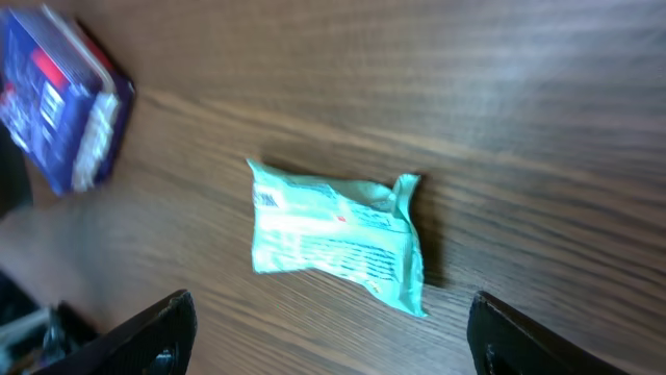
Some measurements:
Suppose a light puff of air blows the teal packet at (x=334, y=227) slightly toward the camera's right. Do the teal packet at (x=334, y=227) and the purple packet at (x=68, y=95) end up closer together or further apart?
Answer: further apart
After an up-down flip of the picture, where would the purple packet at (x=68, y=95) sit relative to the teal packet at (x=334, y=227): right or left?
Answer: left
